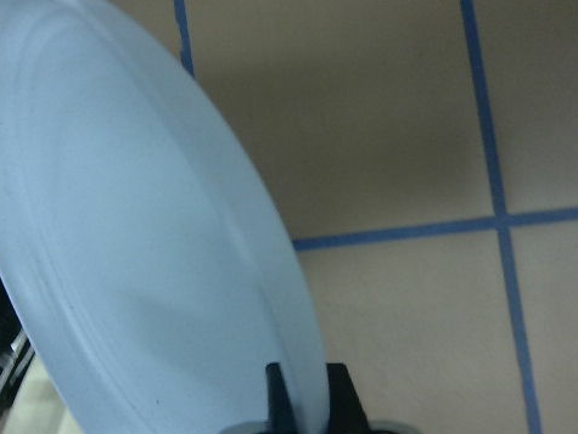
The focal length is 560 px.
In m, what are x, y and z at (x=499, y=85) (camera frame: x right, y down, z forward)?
(0.169, -0.106, 0.458)

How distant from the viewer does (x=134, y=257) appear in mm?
222

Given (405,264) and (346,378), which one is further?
(405,264)

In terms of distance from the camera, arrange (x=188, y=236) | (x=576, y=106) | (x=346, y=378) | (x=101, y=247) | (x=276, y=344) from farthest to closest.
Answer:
(x=576, y=106) → (x=101, y=247) → (x=188, y=236) → (x=346, y=378) → (x=276, y=344)

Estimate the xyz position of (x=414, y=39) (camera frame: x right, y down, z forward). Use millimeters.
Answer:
(103, -146, 464)

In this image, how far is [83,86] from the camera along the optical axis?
198mm

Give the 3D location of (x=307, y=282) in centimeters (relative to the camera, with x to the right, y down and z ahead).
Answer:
(1.5, 5.4, 47.1)

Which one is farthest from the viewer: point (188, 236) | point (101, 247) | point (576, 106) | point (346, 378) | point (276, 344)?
point (576, 106)

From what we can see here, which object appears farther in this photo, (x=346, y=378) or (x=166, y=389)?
(x=166, y=389)

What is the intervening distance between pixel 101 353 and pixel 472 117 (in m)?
0.345

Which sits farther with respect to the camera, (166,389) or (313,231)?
(313,231)

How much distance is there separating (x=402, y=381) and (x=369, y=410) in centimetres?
3.6

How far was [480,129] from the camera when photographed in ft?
1.507

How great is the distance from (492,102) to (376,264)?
0.525ft

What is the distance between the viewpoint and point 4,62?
0.206m

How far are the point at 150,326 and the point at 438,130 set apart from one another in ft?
1.034

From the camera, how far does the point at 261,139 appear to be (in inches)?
18.72

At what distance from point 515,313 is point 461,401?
82mm

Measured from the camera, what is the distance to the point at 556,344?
45.3 cm

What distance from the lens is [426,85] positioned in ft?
1.520

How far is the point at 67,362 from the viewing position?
9.57 inches

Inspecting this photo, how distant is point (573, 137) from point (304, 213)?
0.220 metres

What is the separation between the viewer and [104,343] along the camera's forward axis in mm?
242
